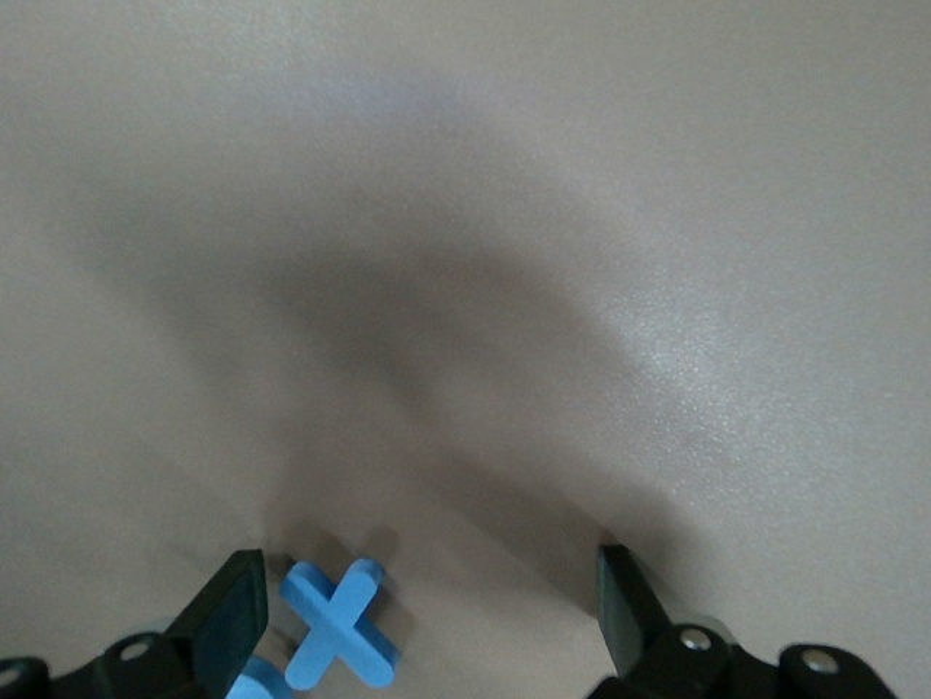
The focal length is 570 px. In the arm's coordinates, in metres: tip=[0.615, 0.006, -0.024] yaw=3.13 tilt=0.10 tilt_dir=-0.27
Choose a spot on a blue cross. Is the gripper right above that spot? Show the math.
Blue cross: at (338, 626)
Spot straight below the gripper: (431, 556)
Offset right in the image ≈ -0.020 m
Offset up in the image ≈ -0.007 m
Image right, in the arm's axes = (cos(yaw), sin(yaw)) = (cos(3.13), sin(3.13)) = (-1.000, 0.012)
Image up, in the arm's axes = (-sin(yaw), cos(yaw)) = (-0.012, -1.000)
Move = offset right × image right + offset up × image up = -0.020 × (-1.000, 0.012) + (-0.007) × (-0.012, -1.000) = (0.020, 0.007) m
Goal = tip + move = (0.615, 0.006) + (0.020, 0.007) = (0.635, 0.013) m
Distance to move = √(0.020² + 0.007²) = 0.021 m
Lined up (within 0.02 m)? 0.021 ≥ 0.02, so no
